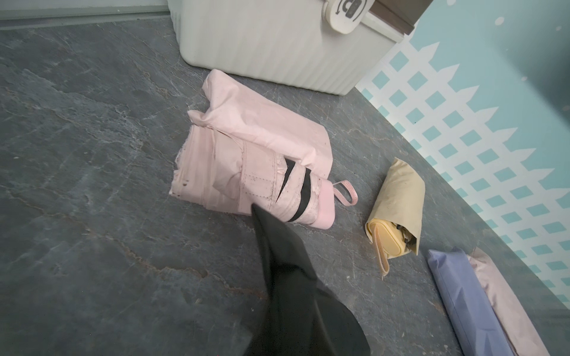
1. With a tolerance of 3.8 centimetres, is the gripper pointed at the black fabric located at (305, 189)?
yes
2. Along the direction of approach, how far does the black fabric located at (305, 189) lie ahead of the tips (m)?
roughly 0.099 metres
